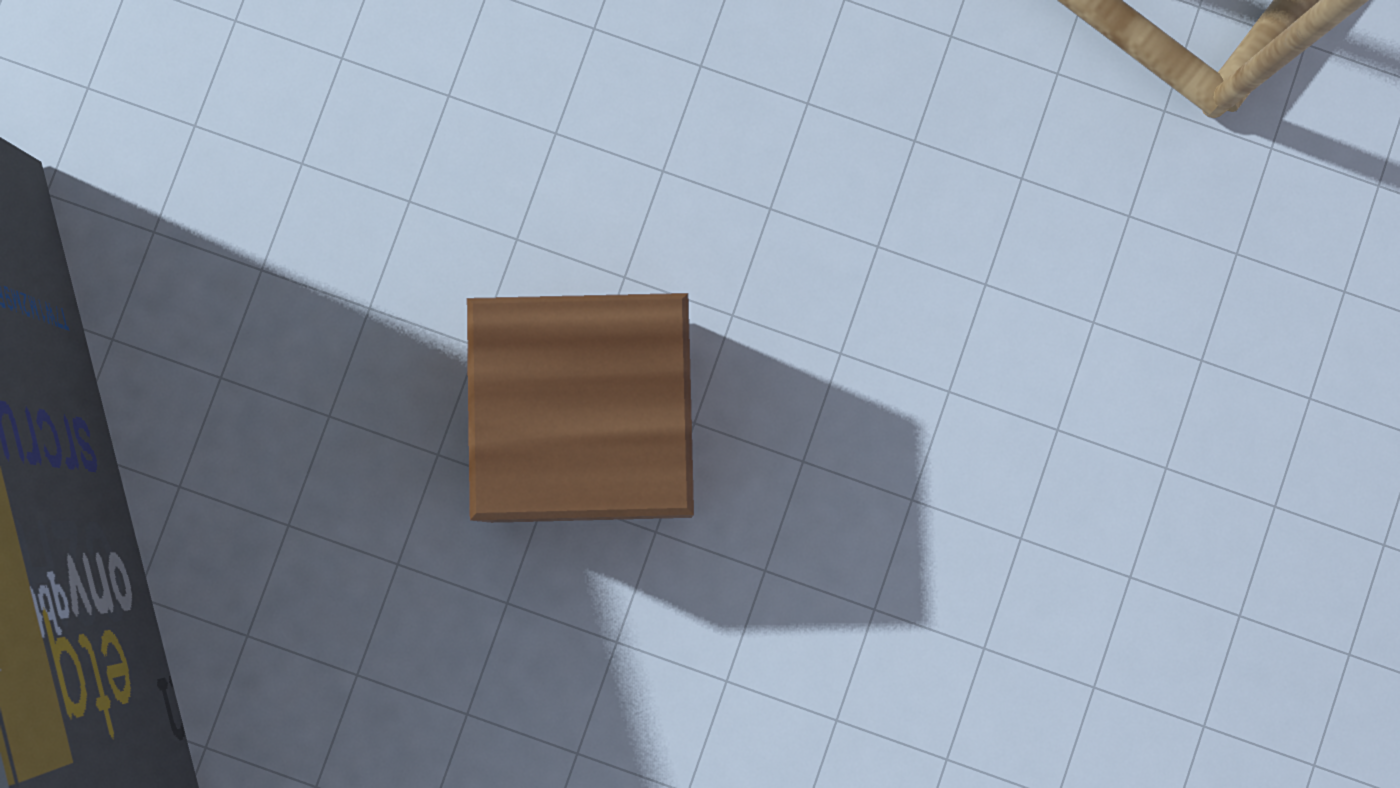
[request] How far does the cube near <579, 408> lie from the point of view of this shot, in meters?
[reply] Roughly 0.224 m
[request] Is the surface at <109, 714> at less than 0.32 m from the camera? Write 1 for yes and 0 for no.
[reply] 1
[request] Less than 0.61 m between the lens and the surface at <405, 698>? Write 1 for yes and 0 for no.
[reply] 1
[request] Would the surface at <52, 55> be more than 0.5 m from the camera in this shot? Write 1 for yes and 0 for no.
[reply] 0
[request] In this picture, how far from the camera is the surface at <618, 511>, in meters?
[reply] Roughly 0.223 m
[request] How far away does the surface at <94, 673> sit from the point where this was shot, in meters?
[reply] Roughly 0.217 m
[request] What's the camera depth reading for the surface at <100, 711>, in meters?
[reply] Roughly 0.216 m
